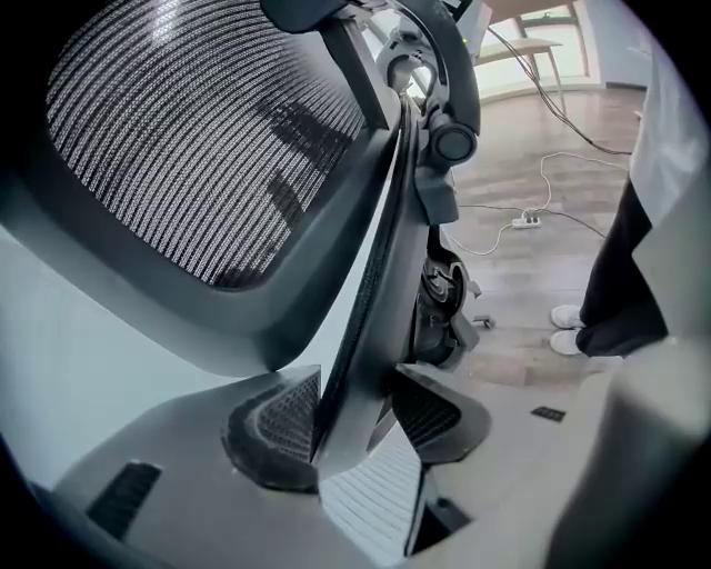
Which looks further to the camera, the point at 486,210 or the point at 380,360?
the point at 486,210

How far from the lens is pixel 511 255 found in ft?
2.562

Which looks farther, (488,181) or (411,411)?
(488,181)

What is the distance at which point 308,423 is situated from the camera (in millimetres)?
71

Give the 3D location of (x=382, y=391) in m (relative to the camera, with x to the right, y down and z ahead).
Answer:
(0.015, 0.064, 0.089)

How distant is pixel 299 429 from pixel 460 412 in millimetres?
72

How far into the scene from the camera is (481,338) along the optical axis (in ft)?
2.529

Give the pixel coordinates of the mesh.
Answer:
(190,146)

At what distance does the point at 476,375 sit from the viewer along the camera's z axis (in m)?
0.718

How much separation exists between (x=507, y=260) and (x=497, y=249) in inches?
3.83

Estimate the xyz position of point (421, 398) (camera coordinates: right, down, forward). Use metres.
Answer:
(0.030, 0.053, 0.066)

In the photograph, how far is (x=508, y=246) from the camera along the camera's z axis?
0.805 m

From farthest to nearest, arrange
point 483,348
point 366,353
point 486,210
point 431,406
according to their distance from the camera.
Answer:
point 486,210 > point 483,348 > point 366,353 > point 431,406

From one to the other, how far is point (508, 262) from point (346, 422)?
116.5 centimetres

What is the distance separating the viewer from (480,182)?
1028 millimetres

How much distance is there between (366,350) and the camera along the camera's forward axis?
81 millimetres

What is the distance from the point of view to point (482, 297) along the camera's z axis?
2.759 feet
